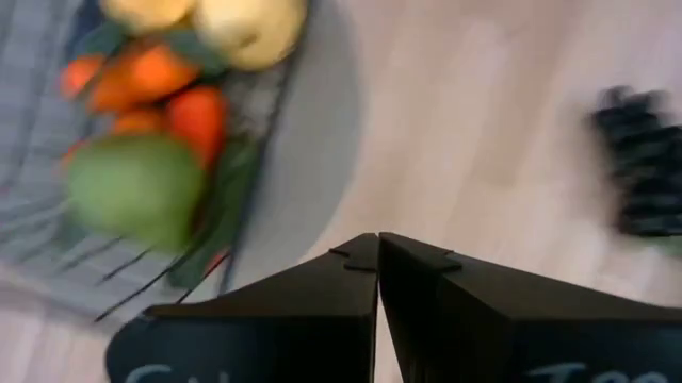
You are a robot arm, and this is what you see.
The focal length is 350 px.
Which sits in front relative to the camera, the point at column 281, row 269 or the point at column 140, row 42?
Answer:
point at column 140, row 42
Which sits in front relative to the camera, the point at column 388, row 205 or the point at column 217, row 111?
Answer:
point at column 217, row 111
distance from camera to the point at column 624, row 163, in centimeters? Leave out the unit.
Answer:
29.1
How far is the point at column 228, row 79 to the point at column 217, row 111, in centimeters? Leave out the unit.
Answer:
4.4
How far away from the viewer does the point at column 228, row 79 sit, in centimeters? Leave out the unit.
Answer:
29.4
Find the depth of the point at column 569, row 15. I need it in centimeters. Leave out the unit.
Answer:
31.3
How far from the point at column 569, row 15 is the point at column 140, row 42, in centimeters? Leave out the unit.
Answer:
36.3
